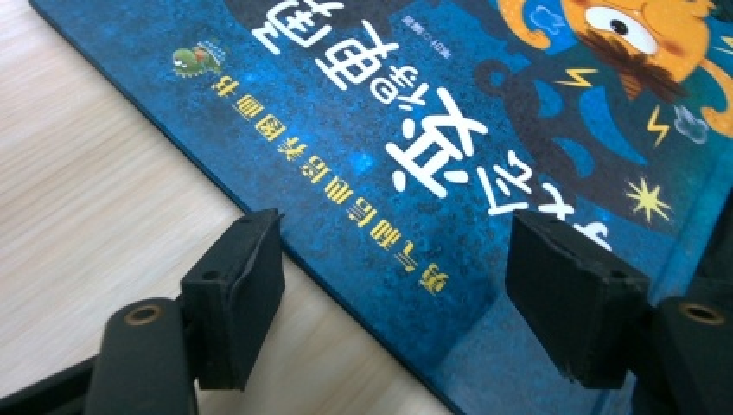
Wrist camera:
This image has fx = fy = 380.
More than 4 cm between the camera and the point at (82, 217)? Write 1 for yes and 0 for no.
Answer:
1
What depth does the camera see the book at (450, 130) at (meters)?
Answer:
It's 0.135 m away.
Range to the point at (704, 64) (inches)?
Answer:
I'd estimate 7.2 in.
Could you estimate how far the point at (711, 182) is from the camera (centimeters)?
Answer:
Depth: 15.6 cm.
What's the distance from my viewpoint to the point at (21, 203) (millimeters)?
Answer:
Depth: 106 mm.
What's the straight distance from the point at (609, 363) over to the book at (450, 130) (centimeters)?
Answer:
It comes to 8.8 cm.
